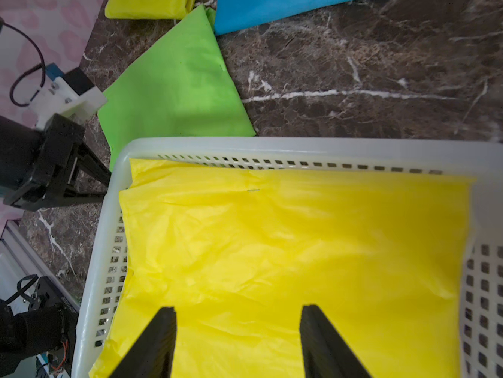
fingertip distance (the yellow raincoat seen at [286, 240]): 0.115 m.
the basket seen at [306, 145] forward offset from the gripper tips along the tool axis: 0.114 m.
the basket seen at [306, 145] up/down offset (gripper frame): Up: 0.025 m.
TCP lateral offset to the basket seen at [306, 145]: Right: 0.052 m.
